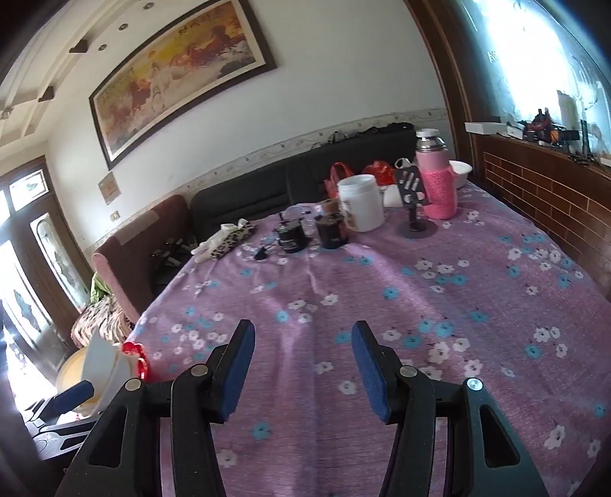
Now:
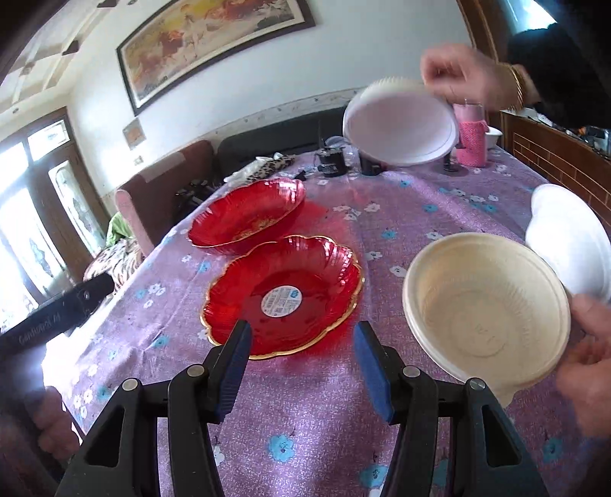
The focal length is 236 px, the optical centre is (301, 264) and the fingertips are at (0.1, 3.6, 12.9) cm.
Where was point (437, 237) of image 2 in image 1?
[394, 337]
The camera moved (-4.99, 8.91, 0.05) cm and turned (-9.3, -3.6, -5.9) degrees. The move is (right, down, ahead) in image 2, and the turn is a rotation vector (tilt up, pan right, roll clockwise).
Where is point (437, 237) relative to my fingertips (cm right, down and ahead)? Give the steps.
Same point in image 1: (394, 337)
Lens distortion: too large to triangulate
Depth by eye ≈ 25.5 cm
Right of the camera ≈ 16.7 cm
Down from the camera ≈ -3.3 cm
From the fingertips = (right, down, depth) - fingertips = (16.7, -3.3, 25.5) - (0.1, 3.6, 12.9) = (16.6, -6.9, 12.6) cm
Between the fingers? no
